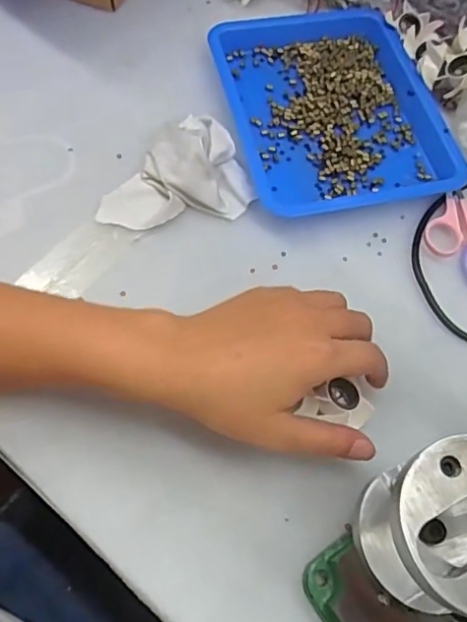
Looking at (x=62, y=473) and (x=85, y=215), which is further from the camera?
(x=85, y=215)

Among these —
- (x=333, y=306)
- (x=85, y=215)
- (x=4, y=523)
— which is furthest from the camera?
(x=4, y=523)

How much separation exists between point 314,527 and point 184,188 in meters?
0.26

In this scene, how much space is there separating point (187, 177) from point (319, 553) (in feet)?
0.91

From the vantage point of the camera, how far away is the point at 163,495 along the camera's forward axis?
1.130 feet

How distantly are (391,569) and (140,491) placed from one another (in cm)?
15.2

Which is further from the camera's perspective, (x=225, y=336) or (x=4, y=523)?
(x=4, y=523)

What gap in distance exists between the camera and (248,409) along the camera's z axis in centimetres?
31.1

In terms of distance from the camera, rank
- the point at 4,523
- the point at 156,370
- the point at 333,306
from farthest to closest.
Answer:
the point at 4,523 → the point at 333,306 → the point at 156,370

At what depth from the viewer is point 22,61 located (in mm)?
505

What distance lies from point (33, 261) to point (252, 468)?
22.5 cm

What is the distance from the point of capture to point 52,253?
42.1 cm

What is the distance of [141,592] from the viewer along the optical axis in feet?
1.07

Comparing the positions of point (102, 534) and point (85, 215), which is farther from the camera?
point (85, 215)

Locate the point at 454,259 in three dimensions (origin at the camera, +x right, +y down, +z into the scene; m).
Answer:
(0.172, -0.040, 0.429)

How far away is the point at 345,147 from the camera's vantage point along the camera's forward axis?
1.541ft

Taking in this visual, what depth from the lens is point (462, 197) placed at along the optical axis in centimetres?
44.9

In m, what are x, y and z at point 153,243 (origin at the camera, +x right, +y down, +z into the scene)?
(-0.062, -0.052, 0.428)

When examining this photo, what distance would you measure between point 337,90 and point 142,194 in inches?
8.14

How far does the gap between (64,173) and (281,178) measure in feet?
0.58

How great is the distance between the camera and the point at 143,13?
53.0cm

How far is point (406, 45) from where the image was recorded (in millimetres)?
502

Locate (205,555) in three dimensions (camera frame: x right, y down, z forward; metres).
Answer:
(-0.017, 0.146, 0.333)
